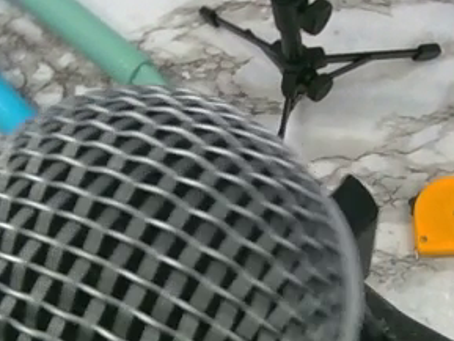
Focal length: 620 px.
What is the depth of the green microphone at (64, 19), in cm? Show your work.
Actual size ≈ 3.4 cm
Edges: (53, 33), (79, 3)
Size in the image = sqrt((79 - 53)^2 + (33 - 3)^2) = 40 px
Distance = focal length * actual size / size in the image = 620 * 3.4 / 40 = 52.7 cm
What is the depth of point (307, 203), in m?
0.095
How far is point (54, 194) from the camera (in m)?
0.086
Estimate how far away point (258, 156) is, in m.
0.096
